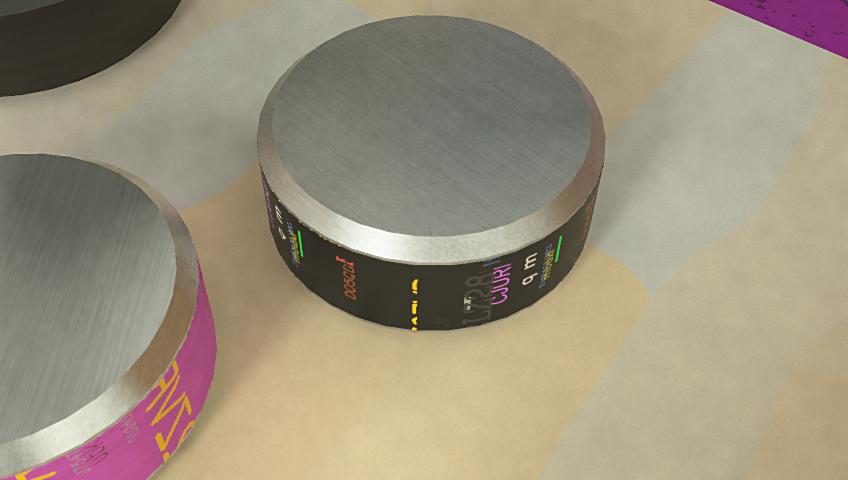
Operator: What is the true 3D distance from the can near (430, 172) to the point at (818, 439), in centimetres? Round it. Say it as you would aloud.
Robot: eleven centimetres
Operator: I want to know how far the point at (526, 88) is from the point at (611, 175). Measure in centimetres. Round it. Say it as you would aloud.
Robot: four centimetres
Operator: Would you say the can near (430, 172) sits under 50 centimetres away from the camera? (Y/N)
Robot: Y
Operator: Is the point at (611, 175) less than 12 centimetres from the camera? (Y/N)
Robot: N
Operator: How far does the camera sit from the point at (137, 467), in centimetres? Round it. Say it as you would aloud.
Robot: twenty-one centimetres
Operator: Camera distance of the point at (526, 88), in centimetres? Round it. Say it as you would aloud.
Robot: twenty-five centimetres
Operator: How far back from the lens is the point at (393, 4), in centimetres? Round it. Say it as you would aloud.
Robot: thirty-three centimetres
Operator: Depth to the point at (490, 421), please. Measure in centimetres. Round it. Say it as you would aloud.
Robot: twenty-three centimetres
